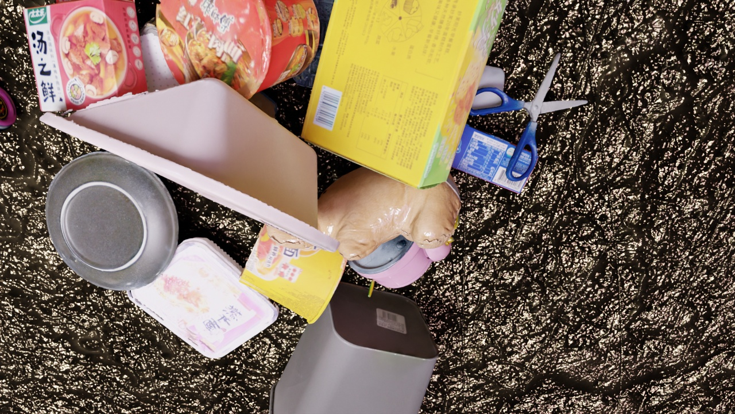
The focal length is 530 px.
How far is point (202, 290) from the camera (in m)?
0.704
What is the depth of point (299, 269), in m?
0.629
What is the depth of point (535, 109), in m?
0.629
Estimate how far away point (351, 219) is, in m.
0.585
